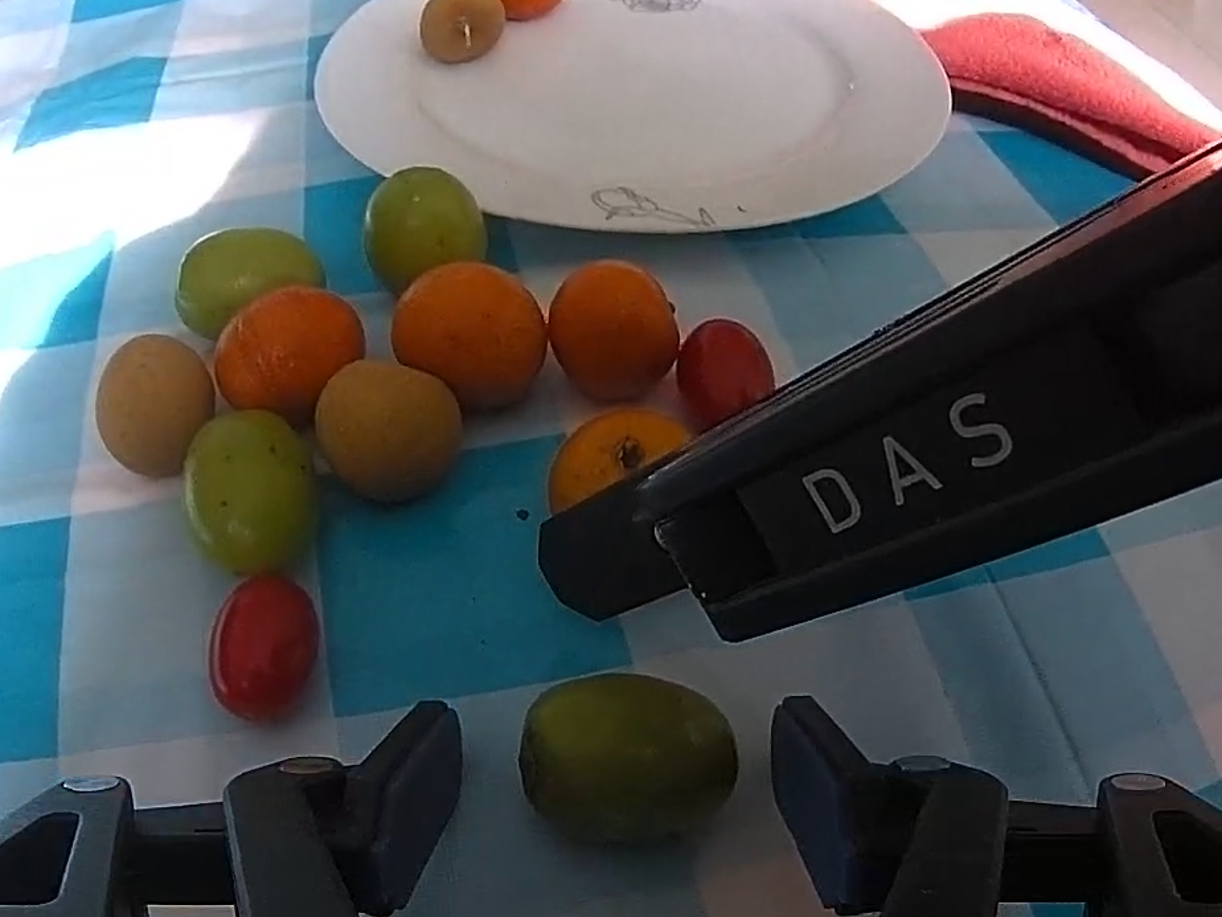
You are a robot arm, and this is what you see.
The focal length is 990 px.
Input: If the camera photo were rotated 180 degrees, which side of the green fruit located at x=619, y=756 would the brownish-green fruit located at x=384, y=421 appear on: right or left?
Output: right
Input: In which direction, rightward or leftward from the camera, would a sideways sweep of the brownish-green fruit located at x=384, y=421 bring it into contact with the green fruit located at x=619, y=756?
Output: rightward
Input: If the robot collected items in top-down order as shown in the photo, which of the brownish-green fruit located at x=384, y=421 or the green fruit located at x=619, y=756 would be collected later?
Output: the green fruit
